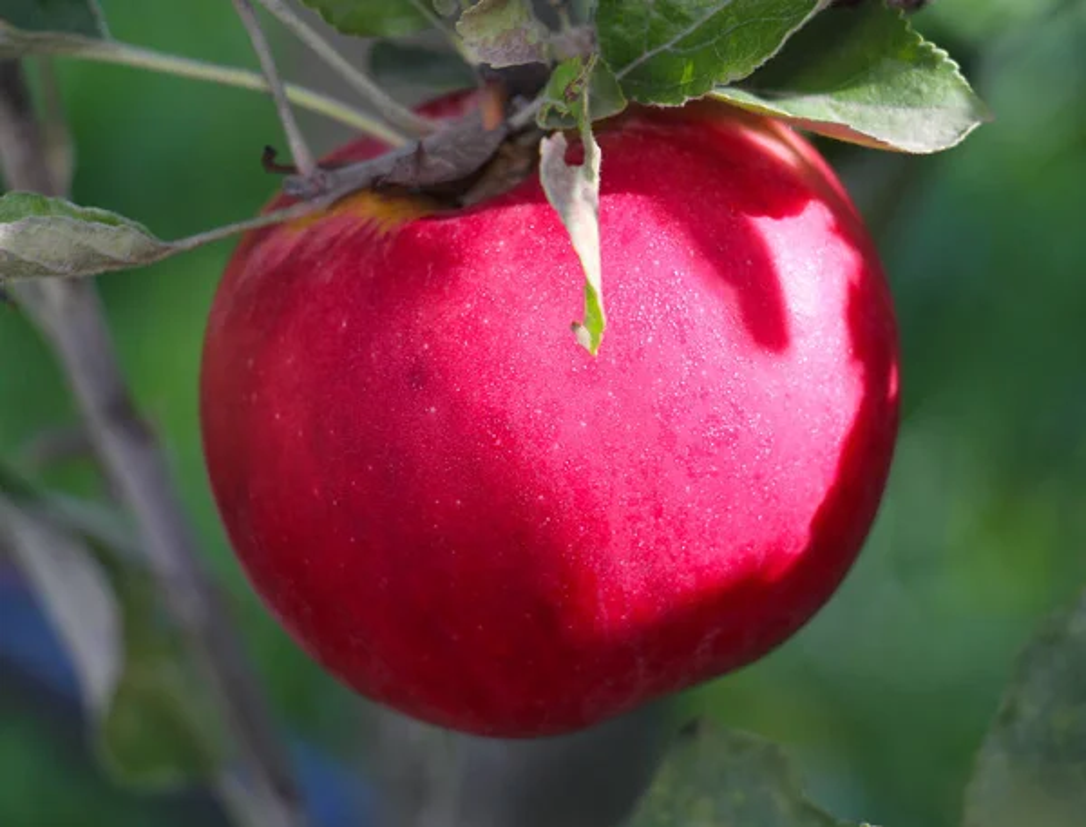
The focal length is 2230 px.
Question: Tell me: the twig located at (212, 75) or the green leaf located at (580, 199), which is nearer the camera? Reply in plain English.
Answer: The green leaf is closest.

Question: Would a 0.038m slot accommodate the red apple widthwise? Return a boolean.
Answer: false

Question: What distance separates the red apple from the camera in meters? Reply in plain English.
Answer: It's roughly 0.240m from the lens.

